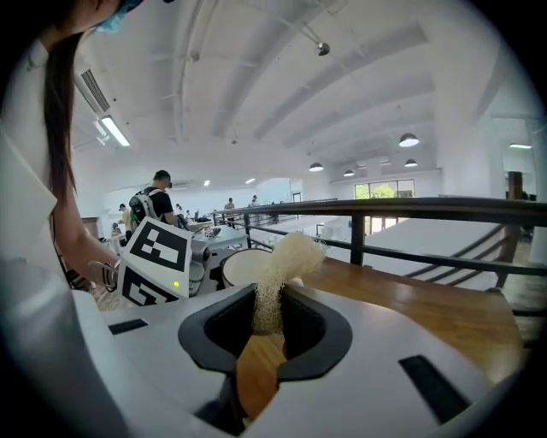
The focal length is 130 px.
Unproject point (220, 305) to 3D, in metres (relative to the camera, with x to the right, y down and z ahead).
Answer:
(-0.030, 0.050, 0.066)

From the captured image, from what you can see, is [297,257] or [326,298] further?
[297,257]

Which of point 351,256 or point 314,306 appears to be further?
point 351,256

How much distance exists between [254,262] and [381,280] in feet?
1.584

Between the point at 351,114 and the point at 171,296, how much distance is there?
14.509 feet

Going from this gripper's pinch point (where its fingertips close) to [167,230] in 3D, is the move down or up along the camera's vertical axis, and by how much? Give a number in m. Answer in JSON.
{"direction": "up", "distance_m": 0.042}

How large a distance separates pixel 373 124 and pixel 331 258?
14.682 ft

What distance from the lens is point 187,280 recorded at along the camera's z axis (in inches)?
3.97

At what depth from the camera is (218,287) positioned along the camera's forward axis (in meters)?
0.145

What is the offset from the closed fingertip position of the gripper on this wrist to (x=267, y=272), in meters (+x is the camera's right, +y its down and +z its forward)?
(0.005, -0.012, -0.007)

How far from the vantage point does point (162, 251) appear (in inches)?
4.00

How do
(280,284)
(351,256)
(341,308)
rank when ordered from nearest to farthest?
(341,308) < (280,284) < (351,256)

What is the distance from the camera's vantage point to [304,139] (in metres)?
3.903

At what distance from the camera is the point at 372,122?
2.595 m

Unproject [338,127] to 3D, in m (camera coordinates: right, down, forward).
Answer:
(2.049, -2.799, 3.158)

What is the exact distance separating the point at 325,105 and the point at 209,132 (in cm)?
318.7

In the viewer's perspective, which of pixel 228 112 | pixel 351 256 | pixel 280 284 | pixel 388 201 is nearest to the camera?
pixel 280 284

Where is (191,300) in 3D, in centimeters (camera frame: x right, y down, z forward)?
(-5.0, 5.0, 6.6)

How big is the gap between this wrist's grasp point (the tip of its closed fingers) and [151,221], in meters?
0.135

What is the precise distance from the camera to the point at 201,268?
5.46 inches

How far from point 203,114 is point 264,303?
3.880m

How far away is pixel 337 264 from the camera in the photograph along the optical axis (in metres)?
0.537

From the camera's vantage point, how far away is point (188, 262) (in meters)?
0.119

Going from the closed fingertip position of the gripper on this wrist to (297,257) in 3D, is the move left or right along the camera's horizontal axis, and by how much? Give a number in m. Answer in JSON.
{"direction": "right", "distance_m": 0.029}

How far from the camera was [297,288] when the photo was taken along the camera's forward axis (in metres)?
0.090

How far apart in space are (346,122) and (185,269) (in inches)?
181.08

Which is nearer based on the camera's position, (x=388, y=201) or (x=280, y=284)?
(x=280, y=284)
